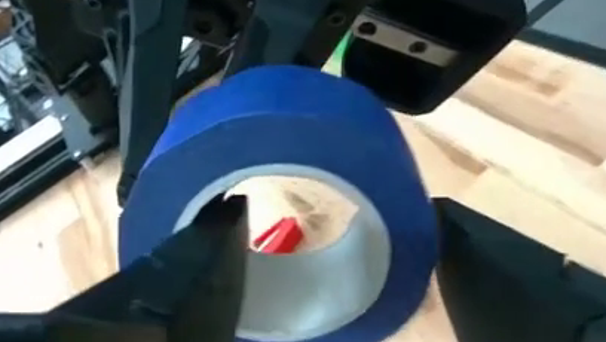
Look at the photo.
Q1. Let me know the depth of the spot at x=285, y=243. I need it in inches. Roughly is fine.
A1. Somewhere near 15 inches.

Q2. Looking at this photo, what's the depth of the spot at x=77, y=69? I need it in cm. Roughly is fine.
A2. I'd estimate 54 centimeters.

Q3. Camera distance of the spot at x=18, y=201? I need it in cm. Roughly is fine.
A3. Depth: 57 centimeters.

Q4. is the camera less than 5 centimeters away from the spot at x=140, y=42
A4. No.

